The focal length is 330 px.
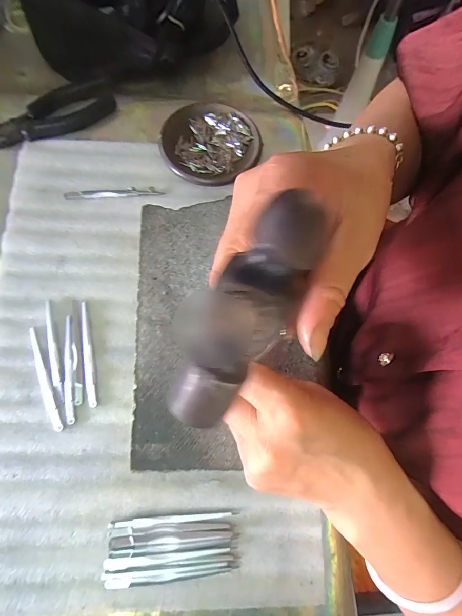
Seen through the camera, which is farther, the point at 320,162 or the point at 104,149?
the point at 104,149

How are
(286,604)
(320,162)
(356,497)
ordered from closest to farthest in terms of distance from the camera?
(320,162) → (356,497) → (286,604)

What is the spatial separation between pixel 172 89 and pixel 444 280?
415 millimetres

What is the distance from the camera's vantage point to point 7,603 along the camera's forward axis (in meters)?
0.247

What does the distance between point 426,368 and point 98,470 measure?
10.78 inches

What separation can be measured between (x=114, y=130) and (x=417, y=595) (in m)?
0.515

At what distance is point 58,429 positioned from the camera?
11.34 inches

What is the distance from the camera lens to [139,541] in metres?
0.263

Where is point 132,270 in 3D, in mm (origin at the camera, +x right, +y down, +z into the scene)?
(-104, -39, 345)

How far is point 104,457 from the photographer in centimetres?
28.5

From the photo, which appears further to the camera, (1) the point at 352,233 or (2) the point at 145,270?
(2) the point at 145,270

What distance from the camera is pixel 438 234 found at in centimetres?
20.7

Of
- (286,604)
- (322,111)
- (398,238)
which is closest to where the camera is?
(398,238)

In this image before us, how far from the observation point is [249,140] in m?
0.395

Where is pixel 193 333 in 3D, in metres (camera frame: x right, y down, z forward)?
(-0.032, 0.022, 0.272)

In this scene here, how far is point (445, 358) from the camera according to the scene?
18.9 centimetres

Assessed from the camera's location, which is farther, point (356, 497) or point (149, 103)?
point (149, 103)

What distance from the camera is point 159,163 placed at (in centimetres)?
38.0

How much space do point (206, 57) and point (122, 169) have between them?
20.3cm

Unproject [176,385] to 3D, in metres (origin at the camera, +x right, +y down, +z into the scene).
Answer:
(-0.044, 0.063, 0.256)

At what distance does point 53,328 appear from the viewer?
320 mm

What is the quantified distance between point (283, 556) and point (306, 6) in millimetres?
1763

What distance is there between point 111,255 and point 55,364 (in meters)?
0.124
